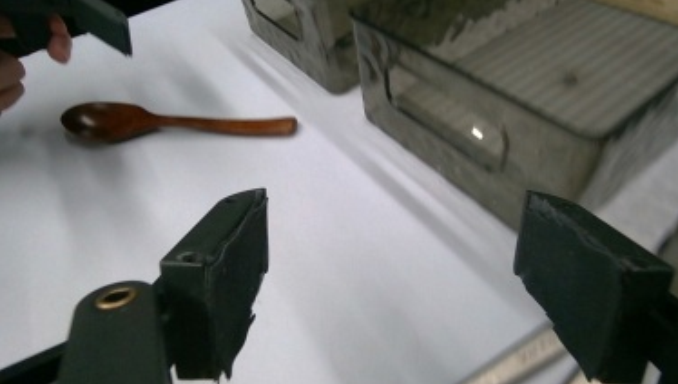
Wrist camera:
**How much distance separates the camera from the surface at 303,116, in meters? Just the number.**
0.289

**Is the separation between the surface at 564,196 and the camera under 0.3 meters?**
yes

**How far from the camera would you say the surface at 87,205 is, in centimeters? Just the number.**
26.5

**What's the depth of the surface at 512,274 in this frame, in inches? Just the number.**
7.3

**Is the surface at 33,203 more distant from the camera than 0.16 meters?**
yes

